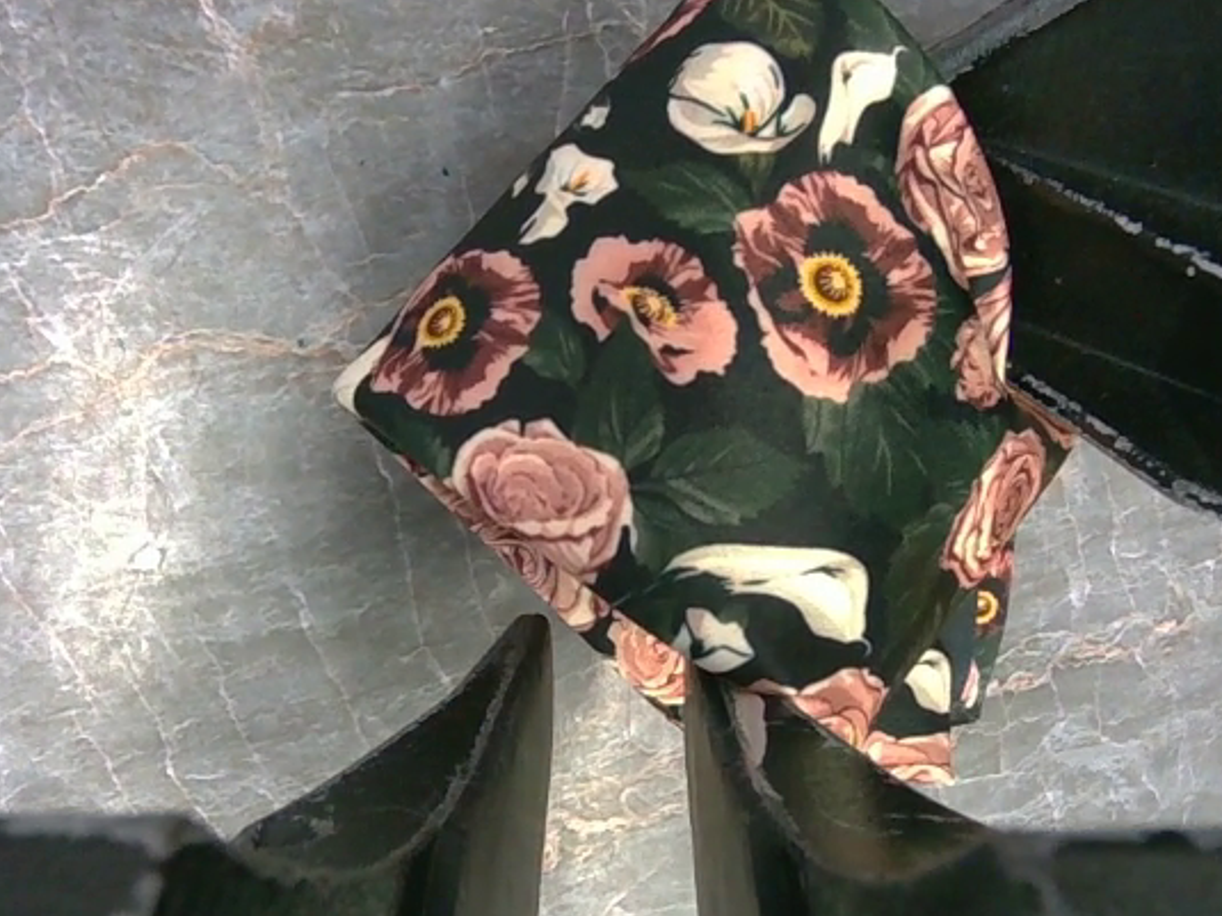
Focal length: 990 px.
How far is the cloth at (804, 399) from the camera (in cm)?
11.0
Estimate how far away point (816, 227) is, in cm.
10.3
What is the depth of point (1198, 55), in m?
0.098
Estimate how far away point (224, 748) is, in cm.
15.3
